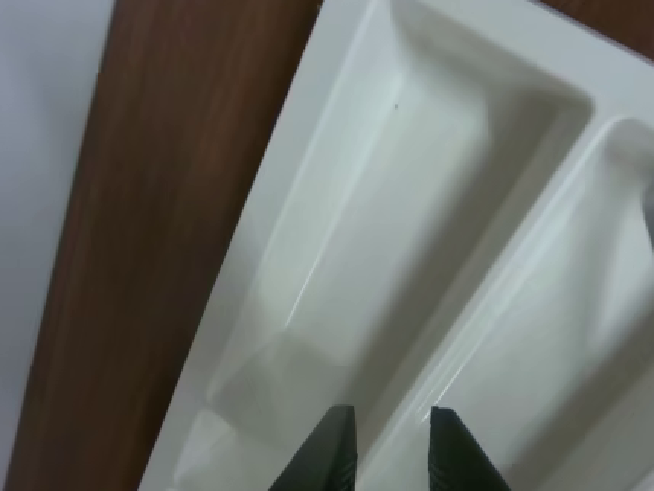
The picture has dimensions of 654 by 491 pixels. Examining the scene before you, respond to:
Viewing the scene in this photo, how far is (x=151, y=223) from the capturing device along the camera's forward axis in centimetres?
35.3

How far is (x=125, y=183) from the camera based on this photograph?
1.167 feet

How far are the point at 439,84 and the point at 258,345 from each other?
0.19 m

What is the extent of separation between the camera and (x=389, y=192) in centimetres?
26.4

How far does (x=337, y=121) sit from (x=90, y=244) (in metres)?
0.25

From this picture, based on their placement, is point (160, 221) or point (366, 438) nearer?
point (366, 438)

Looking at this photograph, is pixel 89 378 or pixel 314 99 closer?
pixel 314 99

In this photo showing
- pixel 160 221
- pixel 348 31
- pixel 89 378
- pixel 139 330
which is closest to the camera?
pixel 348 31

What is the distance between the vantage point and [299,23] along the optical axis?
26.6 centimetres

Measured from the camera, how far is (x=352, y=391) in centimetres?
30.7

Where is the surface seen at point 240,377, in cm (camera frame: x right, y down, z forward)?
(-5.2, 8.1, 31.3)

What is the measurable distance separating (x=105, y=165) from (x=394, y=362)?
23.8cm

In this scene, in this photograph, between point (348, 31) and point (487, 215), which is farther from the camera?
point (487, 215)

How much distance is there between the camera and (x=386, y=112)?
0.831 feet

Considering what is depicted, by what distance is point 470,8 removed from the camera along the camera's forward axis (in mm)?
180

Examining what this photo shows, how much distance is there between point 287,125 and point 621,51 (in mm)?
139

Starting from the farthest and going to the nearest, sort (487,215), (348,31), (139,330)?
(139,330), (487,215), (348,31)

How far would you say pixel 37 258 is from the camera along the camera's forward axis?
392 mm

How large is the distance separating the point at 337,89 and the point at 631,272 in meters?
0.16

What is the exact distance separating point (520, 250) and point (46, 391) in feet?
1.45

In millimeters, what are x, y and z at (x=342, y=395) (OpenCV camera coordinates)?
(10, 95, 312)

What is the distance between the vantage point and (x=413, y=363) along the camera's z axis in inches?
10.65

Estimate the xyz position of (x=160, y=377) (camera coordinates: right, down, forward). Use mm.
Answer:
(-124, 100, 390)
